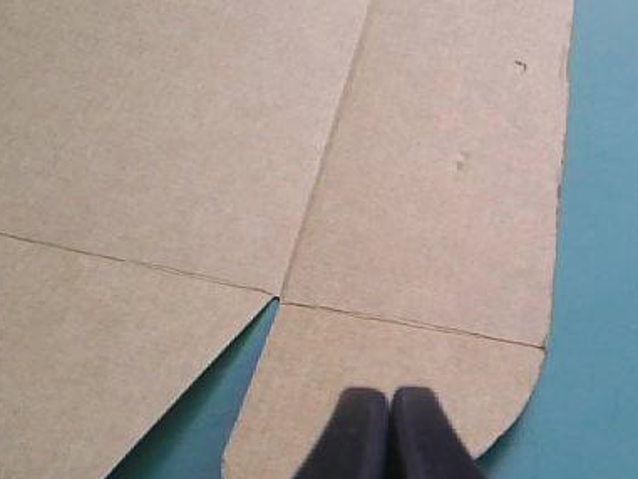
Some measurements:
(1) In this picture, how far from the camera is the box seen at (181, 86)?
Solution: The box seen at (181, 86) sits about 37 centimeters away.
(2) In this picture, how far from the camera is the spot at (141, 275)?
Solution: The spot at (141, 275) sits about 31 centimeters away.
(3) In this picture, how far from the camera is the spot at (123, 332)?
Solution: The spot at (123, 332) sits about 29 centimeters away.
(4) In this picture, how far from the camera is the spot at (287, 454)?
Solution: The spot at (287, 454) sits about 26 centimeters away.
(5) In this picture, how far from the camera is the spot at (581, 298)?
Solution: The spot at (581, 298) sits about 30 centimeters away.
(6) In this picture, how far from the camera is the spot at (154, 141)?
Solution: The spot at (154, 141) sits about 35 centimeters away.
